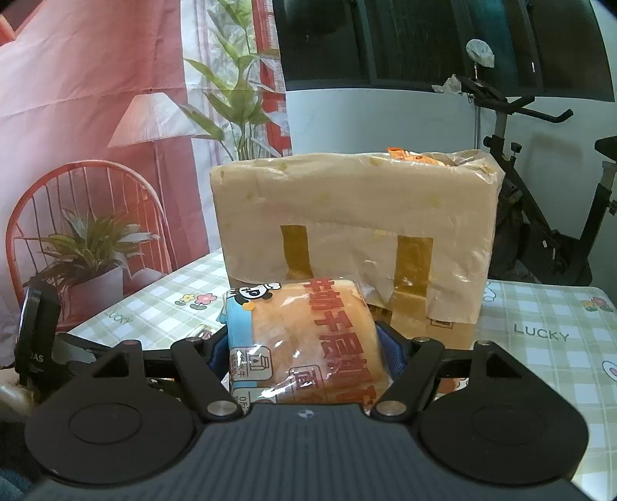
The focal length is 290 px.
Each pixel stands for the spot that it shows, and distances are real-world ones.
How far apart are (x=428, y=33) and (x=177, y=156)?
163.9 centimetres

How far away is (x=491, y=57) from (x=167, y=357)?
1.85 metres

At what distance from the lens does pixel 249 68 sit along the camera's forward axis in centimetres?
71.9

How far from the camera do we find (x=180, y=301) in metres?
0.48

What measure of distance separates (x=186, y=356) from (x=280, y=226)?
19.8 centimetres

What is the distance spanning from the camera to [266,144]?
32.90 inches

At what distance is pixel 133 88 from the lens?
47.6 cm

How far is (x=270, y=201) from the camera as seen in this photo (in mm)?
264

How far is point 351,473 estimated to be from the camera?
3.8 cm

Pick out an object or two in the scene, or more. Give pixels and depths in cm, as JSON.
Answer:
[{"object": "exercise bike", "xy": [524, 190], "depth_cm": 92.8}, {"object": "box", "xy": [347, 216], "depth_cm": 22.8}, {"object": "bread packet", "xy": [304, 338], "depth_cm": 10.8}]

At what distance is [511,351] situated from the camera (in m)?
0.27

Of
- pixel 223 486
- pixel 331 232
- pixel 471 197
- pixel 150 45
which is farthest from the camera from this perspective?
pixel 150 45

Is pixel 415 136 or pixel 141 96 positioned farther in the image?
pixel 415 136

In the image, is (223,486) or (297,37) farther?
(297,37)

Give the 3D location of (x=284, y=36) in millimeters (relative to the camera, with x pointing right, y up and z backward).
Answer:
(-111, 1102, -1144)

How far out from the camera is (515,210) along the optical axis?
98.9 cm

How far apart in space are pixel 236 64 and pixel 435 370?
87.6 centimetres

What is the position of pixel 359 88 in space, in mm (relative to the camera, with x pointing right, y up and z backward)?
(245, 775, -1163)
